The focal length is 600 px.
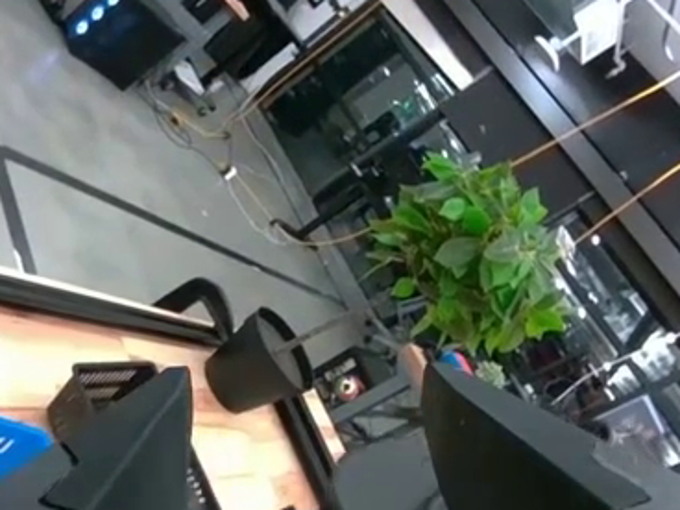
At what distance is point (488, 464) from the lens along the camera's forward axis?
0.083 metres

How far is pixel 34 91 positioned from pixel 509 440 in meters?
2.929

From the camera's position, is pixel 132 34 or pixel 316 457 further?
pixel 132 34

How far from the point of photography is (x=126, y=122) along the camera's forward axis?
3269 mm

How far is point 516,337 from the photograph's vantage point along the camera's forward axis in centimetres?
64.6

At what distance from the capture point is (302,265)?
15.310 ft

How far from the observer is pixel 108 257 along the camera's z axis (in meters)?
2.296

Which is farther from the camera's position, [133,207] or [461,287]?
[133,207]

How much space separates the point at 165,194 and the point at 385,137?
7.354 feet

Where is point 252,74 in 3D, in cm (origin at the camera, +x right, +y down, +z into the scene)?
(-72.4, -145.2, 486.4)

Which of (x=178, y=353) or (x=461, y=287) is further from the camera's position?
(x=178, y=353)

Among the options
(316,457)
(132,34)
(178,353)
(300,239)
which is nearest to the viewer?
(178,353)

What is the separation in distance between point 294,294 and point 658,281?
8.392ft

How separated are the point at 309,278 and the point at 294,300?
2.077ft

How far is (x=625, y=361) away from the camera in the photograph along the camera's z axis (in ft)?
14.693

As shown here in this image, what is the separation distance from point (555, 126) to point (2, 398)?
477.9cm

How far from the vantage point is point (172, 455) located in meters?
0.084

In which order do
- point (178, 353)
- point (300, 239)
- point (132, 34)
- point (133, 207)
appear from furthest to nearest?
1. point (300, 239)
2. point (132, 34)
3. point (133, 207)
4. point (178, 353)

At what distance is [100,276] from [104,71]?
1.649m

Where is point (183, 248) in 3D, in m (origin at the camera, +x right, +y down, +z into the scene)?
(-0.799, -0.033, 2.977)

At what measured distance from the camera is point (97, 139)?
281.0cm

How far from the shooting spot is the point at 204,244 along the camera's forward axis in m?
3.234

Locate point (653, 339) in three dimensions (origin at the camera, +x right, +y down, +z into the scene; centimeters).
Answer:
(215.5, 59.7, 448.7)
